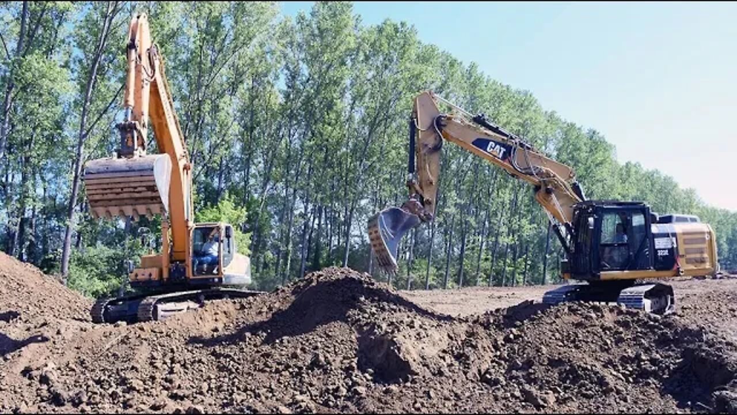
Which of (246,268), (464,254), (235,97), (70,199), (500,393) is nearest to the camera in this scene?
(500,393)

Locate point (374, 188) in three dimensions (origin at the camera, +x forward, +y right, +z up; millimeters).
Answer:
(40031, 371, 1150)

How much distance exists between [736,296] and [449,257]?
22125 millimetres

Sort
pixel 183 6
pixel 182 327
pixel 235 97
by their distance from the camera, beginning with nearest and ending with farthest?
pixel 182 327
pixel 183 6
pixel 235 97

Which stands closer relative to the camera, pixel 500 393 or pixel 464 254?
pixel 500 393

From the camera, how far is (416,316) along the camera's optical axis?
10.2m

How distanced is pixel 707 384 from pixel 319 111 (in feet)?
91.8

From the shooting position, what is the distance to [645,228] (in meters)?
12.7

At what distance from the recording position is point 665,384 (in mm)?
8781

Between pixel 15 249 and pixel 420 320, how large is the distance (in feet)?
70.8

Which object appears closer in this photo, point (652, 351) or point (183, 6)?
point (652, 351)

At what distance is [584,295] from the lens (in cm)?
1340

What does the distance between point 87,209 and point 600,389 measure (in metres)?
24.9

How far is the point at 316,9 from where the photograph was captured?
3153 centimetres

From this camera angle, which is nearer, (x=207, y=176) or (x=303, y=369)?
(x=303, y=369)

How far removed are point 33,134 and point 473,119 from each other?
18548mm

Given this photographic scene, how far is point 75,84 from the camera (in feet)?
77.8

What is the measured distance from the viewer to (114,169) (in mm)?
9531

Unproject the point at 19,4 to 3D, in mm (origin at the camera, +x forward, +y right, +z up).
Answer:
(23125, -12394, 7183)

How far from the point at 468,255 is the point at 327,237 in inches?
410

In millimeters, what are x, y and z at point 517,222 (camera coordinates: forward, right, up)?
(45281, 10344, -1020)

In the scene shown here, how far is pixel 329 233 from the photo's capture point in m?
43.4

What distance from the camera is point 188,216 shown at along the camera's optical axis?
41.8 ft
